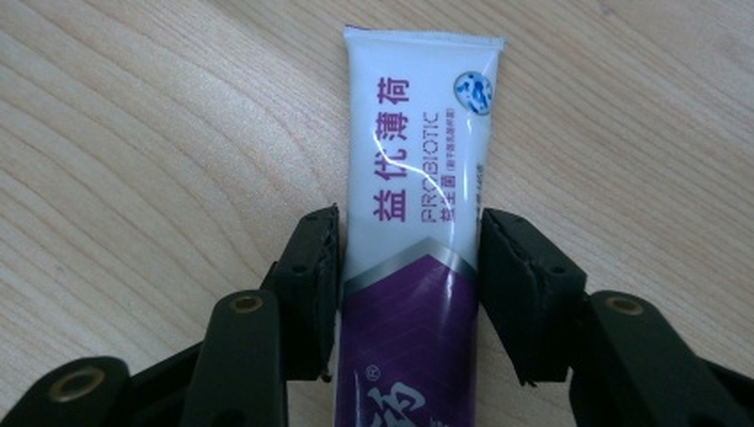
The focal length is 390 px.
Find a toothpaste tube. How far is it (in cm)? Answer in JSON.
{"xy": [422, 73], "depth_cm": 10.2}
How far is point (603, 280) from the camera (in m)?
0.11
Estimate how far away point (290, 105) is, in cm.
11.6
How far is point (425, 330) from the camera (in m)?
0.08
